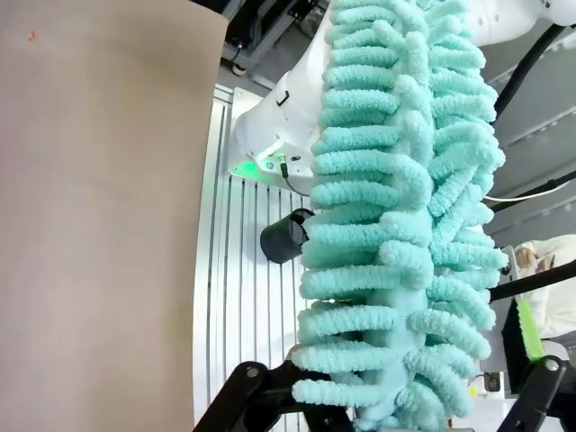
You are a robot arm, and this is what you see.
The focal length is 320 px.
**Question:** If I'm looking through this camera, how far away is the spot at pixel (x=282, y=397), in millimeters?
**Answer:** 87 mm

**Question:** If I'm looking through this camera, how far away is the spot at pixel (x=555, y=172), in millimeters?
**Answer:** 1729 mm

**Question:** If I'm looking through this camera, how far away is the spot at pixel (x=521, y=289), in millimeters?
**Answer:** 297 mm

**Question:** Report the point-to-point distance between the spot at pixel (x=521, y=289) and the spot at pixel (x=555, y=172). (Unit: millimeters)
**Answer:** 2184 mm

